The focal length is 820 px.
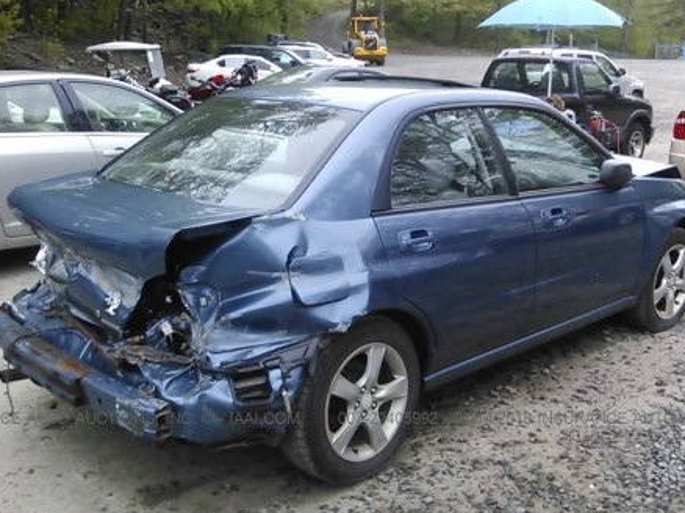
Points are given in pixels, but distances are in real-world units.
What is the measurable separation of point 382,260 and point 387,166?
1.46 feet

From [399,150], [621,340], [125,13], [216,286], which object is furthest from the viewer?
[125,13]

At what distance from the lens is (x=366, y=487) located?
337cm

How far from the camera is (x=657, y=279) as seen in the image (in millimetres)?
5166

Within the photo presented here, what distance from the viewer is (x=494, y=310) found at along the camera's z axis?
3.84m

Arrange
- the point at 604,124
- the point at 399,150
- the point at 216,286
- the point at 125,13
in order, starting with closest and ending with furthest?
the point at 216,286
the point at 399,150
the point at 604,124
the point at 125,13

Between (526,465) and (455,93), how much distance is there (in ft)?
5.82

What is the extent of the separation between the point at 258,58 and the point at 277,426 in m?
24.1

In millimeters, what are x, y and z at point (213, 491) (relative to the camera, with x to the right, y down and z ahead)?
(-518, 943, 3318)

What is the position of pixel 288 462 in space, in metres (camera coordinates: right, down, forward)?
(-0.23, 0.87, 3.51)

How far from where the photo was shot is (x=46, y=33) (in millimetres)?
29578

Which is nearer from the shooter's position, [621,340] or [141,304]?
[141,304]

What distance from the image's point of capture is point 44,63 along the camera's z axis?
26339mm

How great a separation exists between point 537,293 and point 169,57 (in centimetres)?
3525

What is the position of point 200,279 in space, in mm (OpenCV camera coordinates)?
(-517, 82, 2996)

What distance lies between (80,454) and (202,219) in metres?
1.27

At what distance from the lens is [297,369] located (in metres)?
3.02

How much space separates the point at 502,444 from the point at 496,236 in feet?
3.09

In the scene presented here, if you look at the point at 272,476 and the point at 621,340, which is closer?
the point at 272,476

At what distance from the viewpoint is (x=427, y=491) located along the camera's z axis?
3.36 metres

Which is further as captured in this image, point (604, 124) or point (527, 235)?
point (604, 124)

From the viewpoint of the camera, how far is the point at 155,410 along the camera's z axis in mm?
2854

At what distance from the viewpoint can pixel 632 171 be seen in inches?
183
